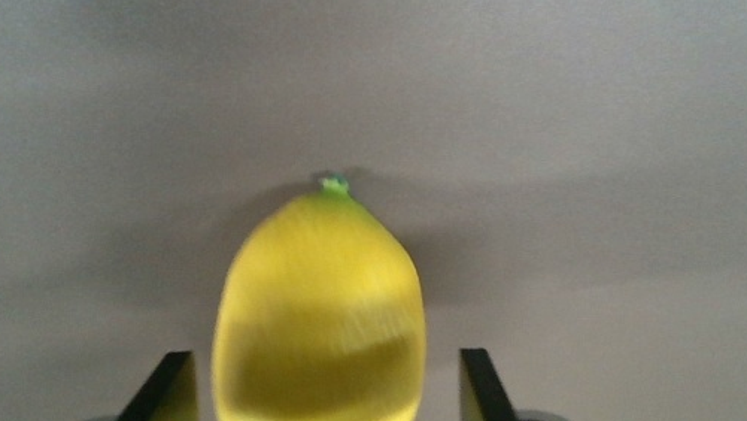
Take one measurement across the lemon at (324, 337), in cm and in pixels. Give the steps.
True span ≈ 5.7 cm
Opposite edges: (215, 337), (425, 337)
Span in pixels = 425 − 215 = 210 px
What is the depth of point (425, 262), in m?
0.196
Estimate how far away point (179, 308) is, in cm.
20.3
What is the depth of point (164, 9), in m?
0.164
